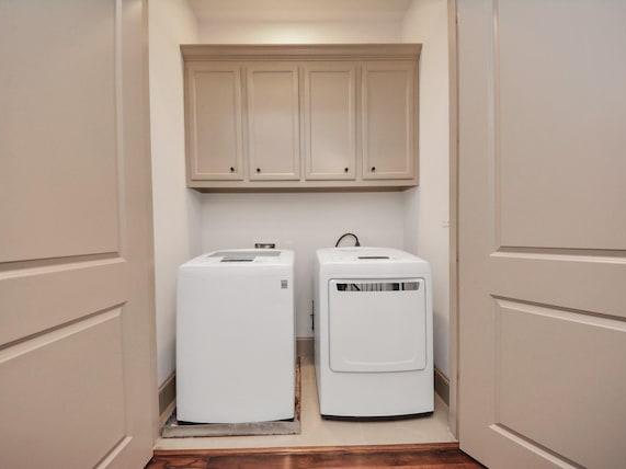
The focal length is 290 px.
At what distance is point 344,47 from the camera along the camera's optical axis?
1.98m

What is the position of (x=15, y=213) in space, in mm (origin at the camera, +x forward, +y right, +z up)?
(703, -745, 54)

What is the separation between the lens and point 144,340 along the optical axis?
1.19m

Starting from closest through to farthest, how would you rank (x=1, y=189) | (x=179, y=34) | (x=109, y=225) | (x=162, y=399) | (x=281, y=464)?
1. (x=1, y=189)
2. (x=109, y=225)
3. (x=281, y=464)
4. (x=162, y=399)
5. (x=179, y=34)

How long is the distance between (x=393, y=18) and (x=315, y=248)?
192 cm

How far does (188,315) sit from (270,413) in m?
0.65

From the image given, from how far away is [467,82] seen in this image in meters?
1.24

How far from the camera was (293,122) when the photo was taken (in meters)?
2.02

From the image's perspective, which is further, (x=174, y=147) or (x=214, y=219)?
(x=214, y=219)

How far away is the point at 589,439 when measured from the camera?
96 cm

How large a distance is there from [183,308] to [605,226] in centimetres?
169

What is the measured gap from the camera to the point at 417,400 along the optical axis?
1.50 m

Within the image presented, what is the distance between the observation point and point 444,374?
1.71 meters

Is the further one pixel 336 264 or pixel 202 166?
pixel 202 166

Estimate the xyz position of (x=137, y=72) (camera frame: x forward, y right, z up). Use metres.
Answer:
(1.15, -0.72, 0.66)

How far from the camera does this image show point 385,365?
146 centimetres

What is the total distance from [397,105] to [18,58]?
6.36 ft

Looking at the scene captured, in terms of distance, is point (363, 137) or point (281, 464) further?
point (363, 137)

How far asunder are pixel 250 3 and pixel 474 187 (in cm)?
209

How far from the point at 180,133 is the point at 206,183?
0.36m

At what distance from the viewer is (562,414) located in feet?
3.32

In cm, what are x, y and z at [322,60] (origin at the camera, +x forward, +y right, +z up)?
(200, 7, 121)

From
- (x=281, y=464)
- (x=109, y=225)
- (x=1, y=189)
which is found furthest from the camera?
(x=281, y=464)
